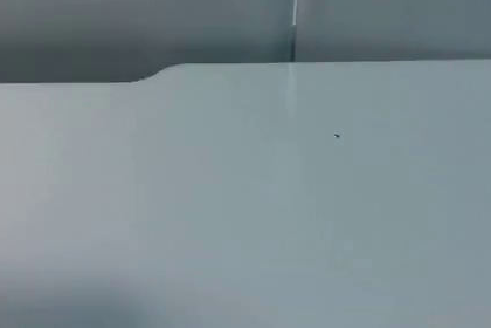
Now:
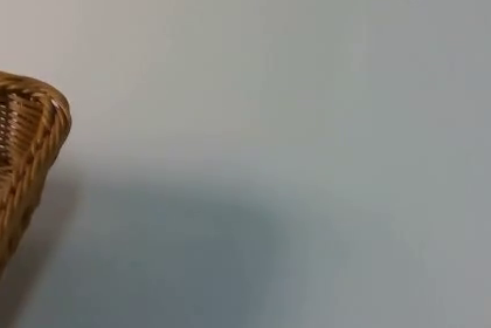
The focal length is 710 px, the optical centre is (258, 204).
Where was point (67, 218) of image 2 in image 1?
out of view
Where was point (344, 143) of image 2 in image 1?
[271, 300]
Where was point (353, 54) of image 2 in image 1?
[281, 197]
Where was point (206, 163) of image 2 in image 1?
[134, 320]
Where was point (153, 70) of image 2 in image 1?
[83, 209]
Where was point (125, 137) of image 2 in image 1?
[52, 288]
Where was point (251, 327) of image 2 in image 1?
out of view
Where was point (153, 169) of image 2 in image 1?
[80, 327]
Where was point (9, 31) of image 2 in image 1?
out of view
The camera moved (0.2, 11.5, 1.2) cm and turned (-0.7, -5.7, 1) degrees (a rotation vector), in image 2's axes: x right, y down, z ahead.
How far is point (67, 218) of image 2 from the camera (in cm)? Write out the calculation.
Match in image 1: out of view, so can't triangulate
Depth ≈ 51.6 cm
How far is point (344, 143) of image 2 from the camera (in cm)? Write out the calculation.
Match in image 1: (271, 300)
Lens distortion: small
Corrected for the turn = (271, 300) rotated by (0.7, 5.7, -1) degrees = (344, 291)
Shift in y = 291 - 143 = 148 px
Pixels from centre = 291 - 204 = 87 px
Depth = (focal length * move down - pixels from centre * move ahead) / shift = (710 * 11.5 - 87 * 1.2) / 148 = (8165 - 104.4) / 148 = 8060.6 / 148 = 54.5 cm
